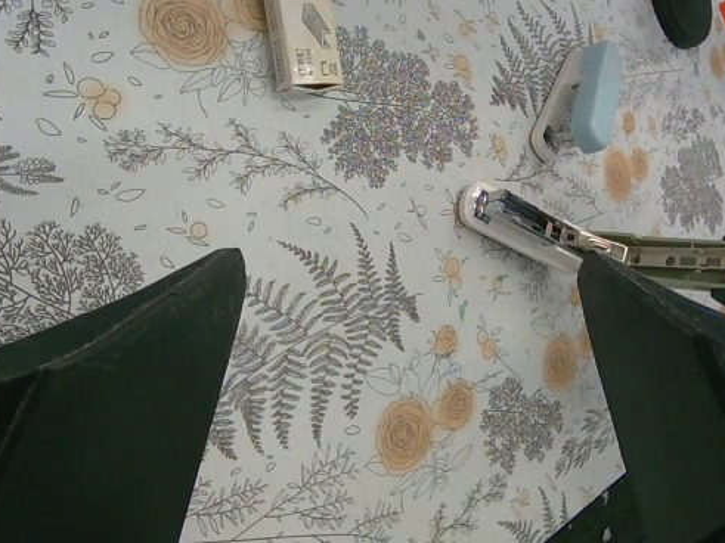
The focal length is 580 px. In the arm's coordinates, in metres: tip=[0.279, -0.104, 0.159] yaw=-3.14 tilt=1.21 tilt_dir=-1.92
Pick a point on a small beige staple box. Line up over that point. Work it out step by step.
Small beige staple box: at (300, 12)
Where the gripper would land: (198, 280)
Offset right in the picture ≈ 0.029 m
Offset up in the picture ≈ 0.128 m
Picture right, in the arm's axes = (cos(yaw), sin(yaw)) = (cos(-3.14), sin(-3.14)) = (-1.000, -0.002)
Picture up, in the arm's axes = (-sin(yaw), cos(yaw)) = (0.002, -1.000)
Move = offset right × picture right + offset up × picture up = 0.029 × (-1.000, -0.002) + 0.128 × (0.002, -1.000) = (-0.029, -0.128) m
Goal = tip + move = (0.279, -0.104) + (-0.029, -0.128) = (0.250, -0.232) m
Distance to move = √((-0.029)² + (-0.128)²) = 0.131 m
Lined up before the move (within 0.02 m)? 0.131 ≥ 0.02, so no
